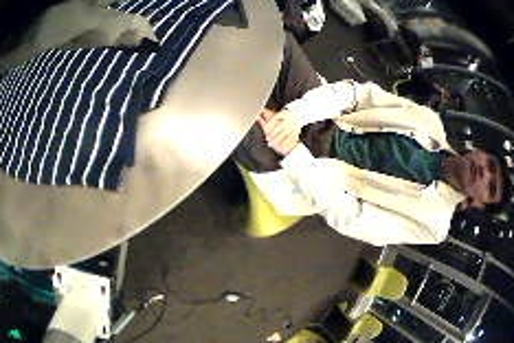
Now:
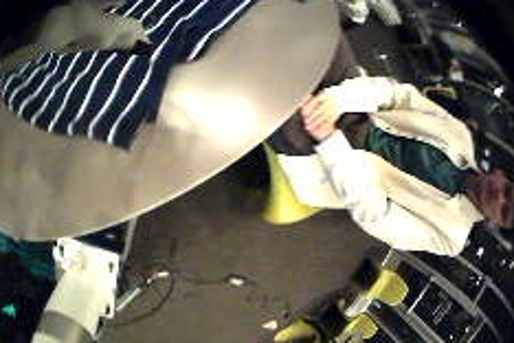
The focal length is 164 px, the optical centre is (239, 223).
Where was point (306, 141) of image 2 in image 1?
[272, 157]
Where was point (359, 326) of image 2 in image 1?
[364, 326]
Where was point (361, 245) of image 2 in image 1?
[349, 246]
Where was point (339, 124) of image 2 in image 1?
[302, 136]
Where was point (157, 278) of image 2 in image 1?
[152, 301]
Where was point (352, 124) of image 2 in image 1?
[316, 132]
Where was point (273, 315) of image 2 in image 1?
[275, 327]
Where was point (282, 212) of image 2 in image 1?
[265, 225]
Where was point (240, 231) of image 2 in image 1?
[229, 248]
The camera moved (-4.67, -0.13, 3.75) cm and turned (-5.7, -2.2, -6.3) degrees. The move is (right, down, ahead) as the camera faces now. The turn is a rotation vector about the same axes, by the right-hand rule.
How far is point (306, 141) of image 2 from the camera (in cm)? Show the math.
Same point in image 1: (272, 157)
Lens distortion: too large to triangulate
Estimated depth ~ 40.3 cm
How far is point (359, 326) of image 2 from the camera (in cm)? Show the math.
Same point in image 1: (364, 326)
Lens distortion: too large to triangulate
Estimated depth ~ 200.8 cm
